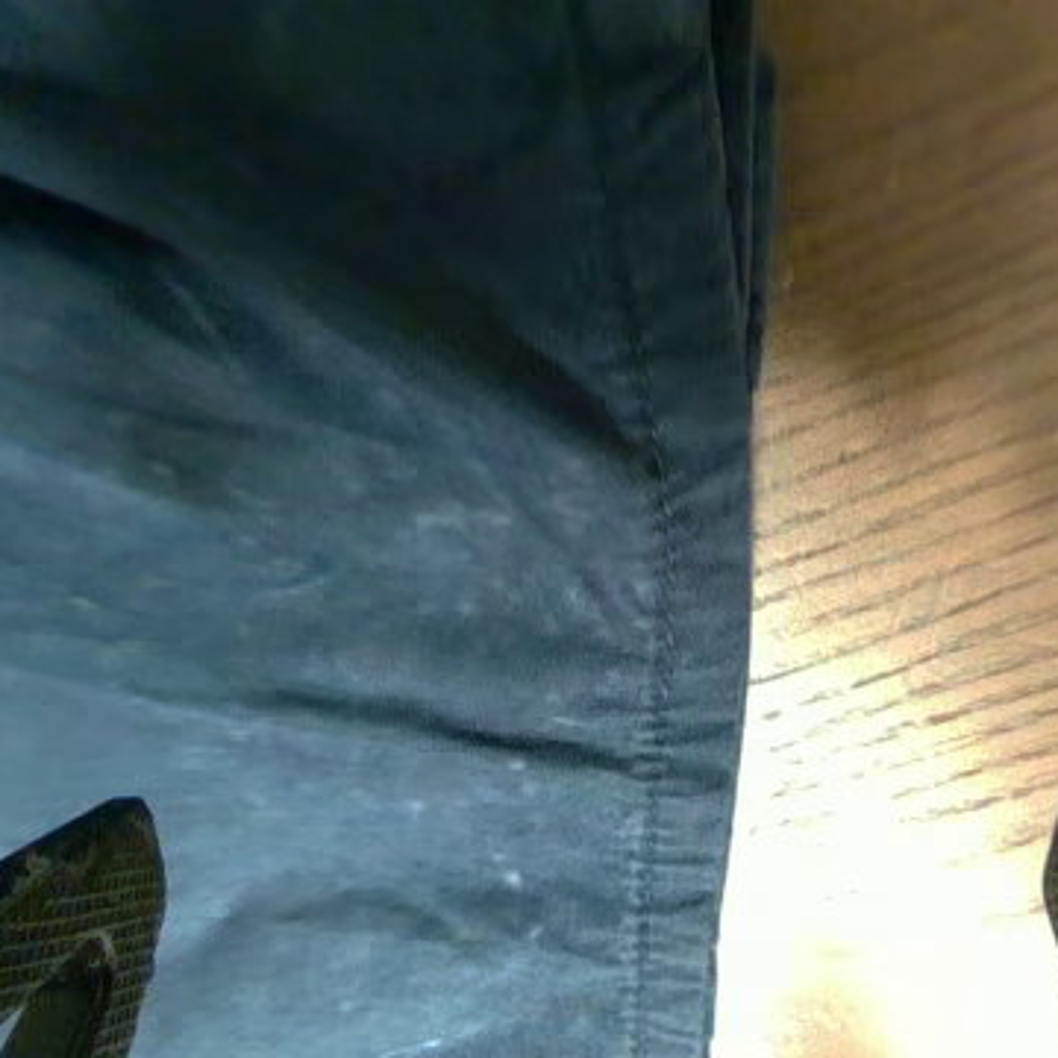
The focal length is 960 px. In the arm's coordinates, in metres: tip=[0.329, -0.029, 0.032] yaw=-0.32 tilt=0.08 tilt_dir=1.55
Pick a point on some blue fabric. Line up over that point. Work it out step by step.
Blue fabric: at (216, 310)
Going straight down, the gripper lands at: (604, 667)
Error right in the picture ≈ -0.048 m
Error up in the picture ≈ 0.049 m
Picture right, in the arm's axes = (cos(yaw), sin(yaw)) = (cos(-0.32), sin(-0.32)) = (0.949, -0.315)
Picture up, in the arm's axes = (-sin(yaw), cos(yaw)) = (0.315, 0.949)
Move = error right * picture right + error up * picture up = -0.048 * (0.949, -0.315) + 0.049 * (0.315, 0.949) = (-0.030, 0.062) m
Target = tip + move = (0.329, -0.029) + (-0.030, 0.062) = (0.299, 0.033) m
Length of the move = sqrt((-0.030)^2 + 0.062^2) = 0.069 m
Lined up to begin with (within 0.02 m)? 0.069 >= 0.02, so no
